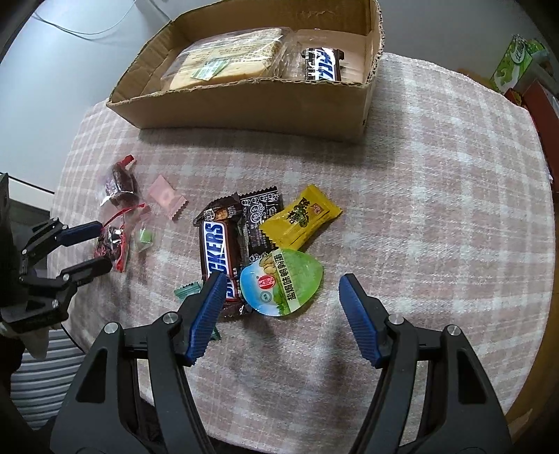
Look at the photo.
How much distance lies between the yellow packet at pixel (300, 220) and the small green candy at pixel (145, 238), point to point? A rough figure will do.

I'd say 15cm.

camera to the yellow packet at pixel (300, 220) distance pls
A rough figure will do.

That's 14cm.

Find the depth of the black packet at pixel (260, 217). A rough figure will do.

Roughly 14cm.

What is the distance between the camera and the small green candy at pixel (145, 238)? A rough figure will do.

Approximately 17cm.

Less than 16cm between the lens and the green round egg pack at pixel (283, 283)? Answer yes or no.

Yes

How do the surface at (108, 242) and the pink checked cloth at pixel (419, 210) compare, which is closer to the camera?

The nearer one is the pink checked cloth at pixel (419, 210).

